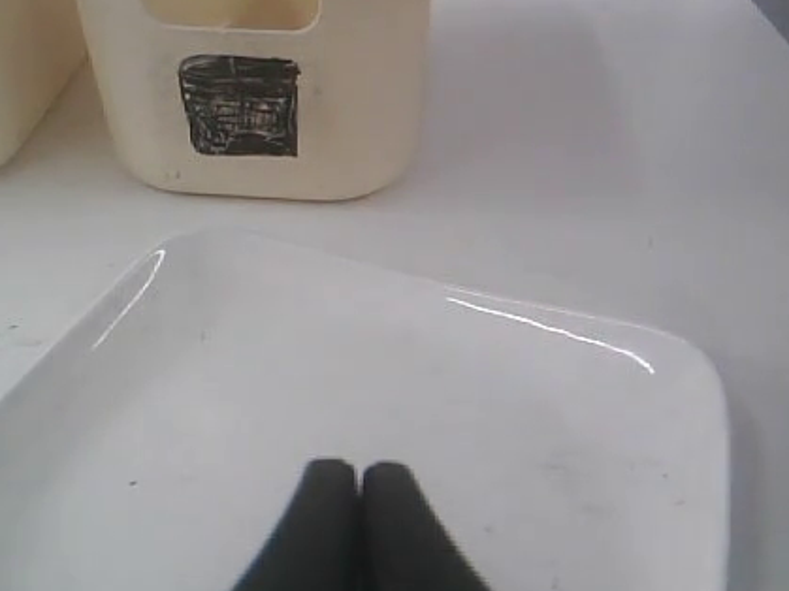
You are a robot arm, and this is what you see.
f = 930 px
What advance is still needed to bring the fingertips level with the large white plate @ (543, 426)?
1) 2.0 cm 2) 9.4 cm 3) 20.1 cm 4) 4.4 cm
3) 20.1 cm
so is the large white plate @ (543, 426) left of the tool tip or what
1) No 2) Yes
1) No
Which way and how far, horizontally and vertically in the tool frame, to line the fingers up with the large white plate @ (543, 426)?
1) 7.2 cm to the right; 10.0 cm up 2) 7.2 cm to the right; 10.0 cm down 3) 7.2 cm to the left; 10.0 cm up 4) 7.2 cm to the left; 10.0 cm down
2) 7.2 cm to the right; 10.0 cm down
